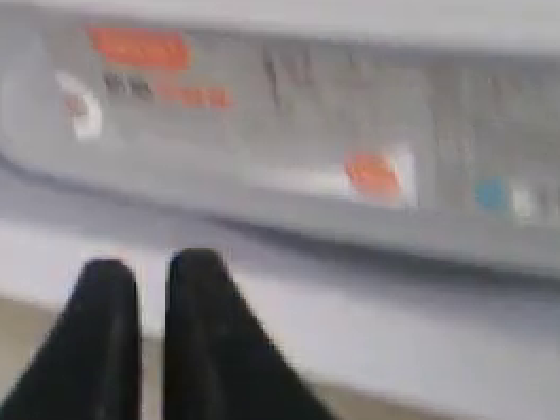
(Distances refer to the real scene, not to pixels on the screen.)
The spot at x=503, y=376 lies at a distance from the spot at x=505, y=357 of about 0.5 centimeters.
The spot at x=539, y=323 lies at a distance from the spot at x=155, y=249 of about 7.7 centimeters.
The spot at x=257, y=283 lies at a distance from the spot at x=35, y=406 of about 13.8 centimeters.
The depth of the spot at x=548, y=331 is 20.6 centimeters.
The depth of the spot at x=35, y=406 is 8.7 centimeters.
The camera's distance to the spot at x=505, y=357 comes out to 21.2 centimeters.
The spot at x=155, y=249 appears at a camera distance of 22.7 centimeters.
The camera is separated from the spot at x=257, y=283 by 22.3 centimeters.
